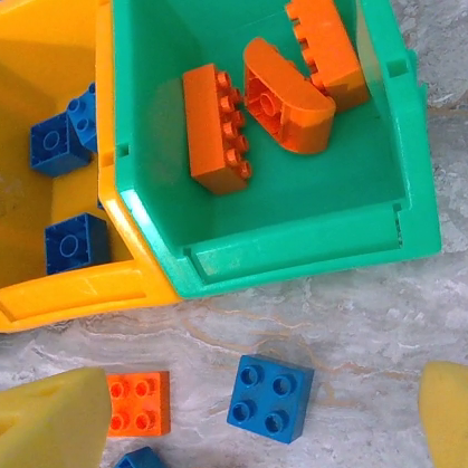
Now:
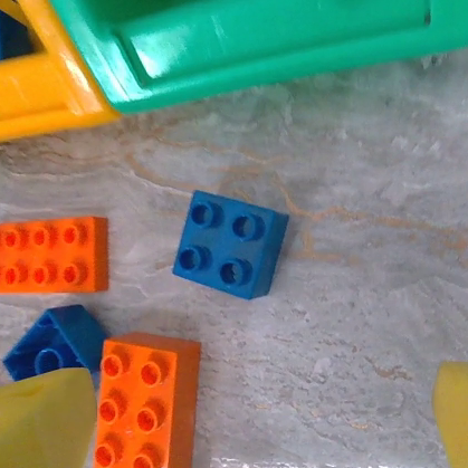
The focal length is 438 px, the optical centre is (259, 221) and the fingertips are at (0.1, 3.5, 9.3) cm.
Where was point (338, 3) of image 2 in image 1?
[340, 234]
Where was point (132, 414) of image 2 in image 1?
out of view
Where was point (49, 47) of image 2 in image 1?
[137, 258]
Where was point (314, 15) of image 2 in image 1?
[324, 240]
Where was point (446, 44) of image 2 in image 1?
[414, 255]
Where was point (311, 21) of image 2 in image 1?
[322, 244]
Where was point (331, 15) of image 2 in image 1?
[336, 240]
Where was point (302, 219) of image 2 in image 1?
[324, 373]
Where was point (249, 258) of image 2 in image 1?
[286, 410]
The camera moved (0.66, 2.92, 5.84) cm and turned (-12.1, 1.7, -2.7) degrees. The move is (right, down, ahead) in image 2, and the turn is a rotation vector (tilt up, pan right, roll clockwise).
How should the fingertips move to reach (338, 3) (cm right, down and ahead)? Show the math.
In image 1: (340, 234)
Lens distortion: small
Without the rotation = (340, 234) rotated by (12.1, -1.7, 2.7) degrees = (329, 144)
Shift in y = 144 - 3 = 141 px
Pixels from centre = 144 - 221 = -77 px
Depth = (focal length × move down - pixels from centre × move ahead) / shift = (438 × 2.92 - (-77) × 5.84) / 141 = (1278.96 - (-449.68)) / 141 = 1728.64 / 141 = 12.3 cm
Right of the camera = (x - centre x) × depth / focal length = (338 - 259) × 12.3 / 438 = 2.2 cm
Down from the camera = (y - centre y) × depth / focal length = (3 - 221) × 12.3 / 438 = -6.1 cm
Offset = (right, down, depth) - fingertips = (2.2, -6.1, 12.3) - (0.1, 3.5, 9.3) = (2.1, -9.6, 3.0) cm
Between the fingers? no
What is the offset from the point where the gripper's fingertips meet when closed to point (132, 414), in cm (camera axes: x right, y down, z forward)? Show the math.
In image 1: out of view, so can't triangulate
Depth ≈ 15.6 cm
Right of the camera = (x - centre x) × depth / focal length = (132 - 259) × 15.6 / 438 = -4.5 cm
Down from the camera = (y - centre y) × depth / focal length = (414 - 221) × 15.6 / 438 = 6.9 cm
Offset = (right, down, depth) - fingertips = (-4.5, 6.9, 15.6) - (0.1, 3.5, 9.3) = (-4.6, 3.4, 6.3) cm
Between the fingers? no
